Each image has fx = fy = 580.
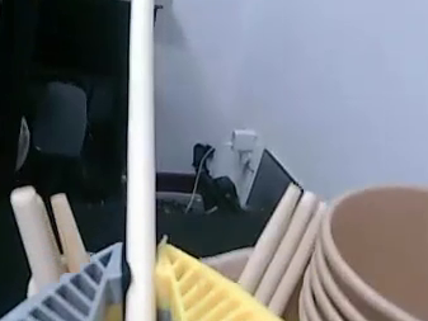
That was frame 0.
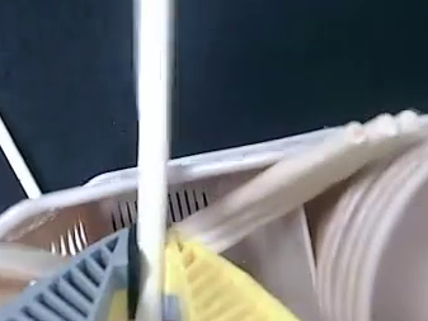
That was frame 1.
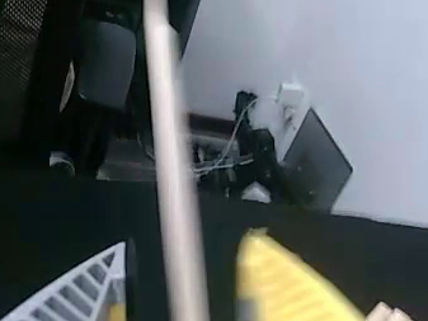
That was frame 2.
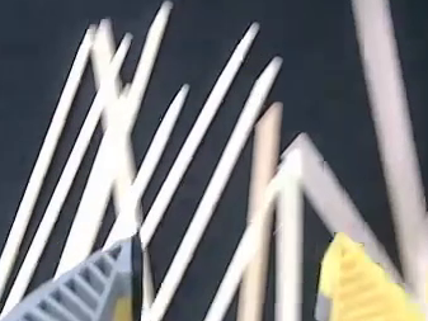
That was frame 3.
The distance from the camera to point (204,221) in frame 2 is 0.42 m.
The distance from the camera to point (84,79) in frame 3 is 0.28 m.
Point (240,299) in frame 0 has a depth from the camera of 0.11 m.
